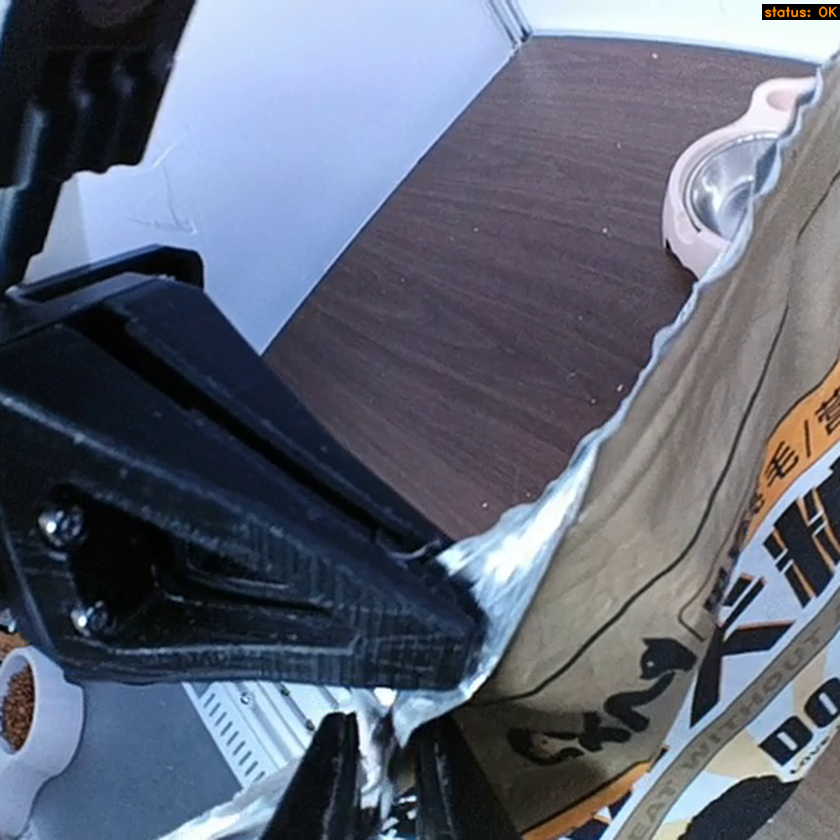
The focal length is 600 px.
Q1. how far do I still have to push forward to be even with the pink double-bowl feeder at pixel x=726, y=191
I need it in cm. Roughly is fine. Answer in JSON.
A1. {"answer_cm": 34}

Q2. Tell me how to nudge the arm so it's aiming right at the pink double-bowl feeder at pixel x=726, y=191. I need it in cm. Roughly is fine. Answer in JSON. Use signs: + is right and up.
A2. {"right_cm": 26, "up_cm": 9}

